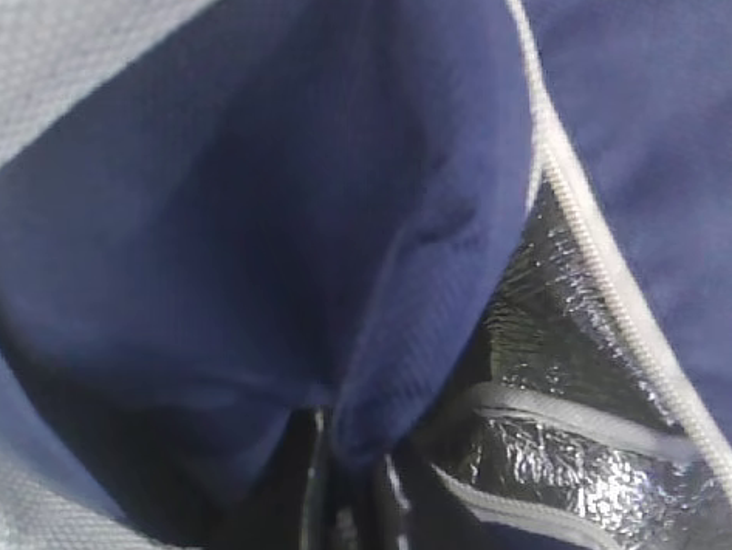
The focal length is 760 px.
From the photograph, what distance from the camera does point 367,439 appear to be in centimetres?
10.3

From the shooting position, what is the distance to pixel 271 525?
8.4cm

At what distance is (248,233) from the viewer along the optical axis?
0.125 meters

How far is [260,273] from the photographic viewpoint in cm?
12.7

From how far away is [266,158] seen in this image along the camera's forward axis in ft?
0.396

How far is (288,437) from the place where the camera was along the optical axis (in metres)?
0.105

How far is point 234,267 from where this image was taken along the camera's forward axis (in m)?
0.126

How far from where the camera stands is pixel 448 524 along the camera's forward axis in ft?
0.279

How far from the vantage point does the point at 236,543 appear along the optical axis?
0.263 ft
